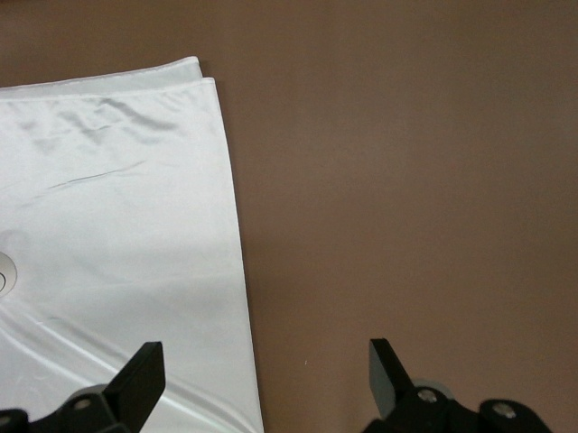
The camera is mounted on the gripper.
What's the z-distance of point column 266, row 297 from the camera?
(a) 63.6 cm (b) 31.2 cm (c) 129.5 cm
a

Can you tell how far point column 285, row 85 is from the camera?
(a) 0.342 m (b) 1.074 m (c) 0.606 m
c

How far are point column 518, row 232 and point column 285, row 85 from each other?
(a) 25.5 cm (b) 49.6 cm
b

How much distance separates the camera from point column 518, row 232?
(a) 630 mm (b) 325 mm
a

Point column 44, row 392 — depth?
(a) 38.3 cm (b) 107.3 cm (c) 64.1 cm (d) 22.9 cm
c

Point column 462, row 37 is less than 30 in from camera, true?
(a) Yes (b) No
a

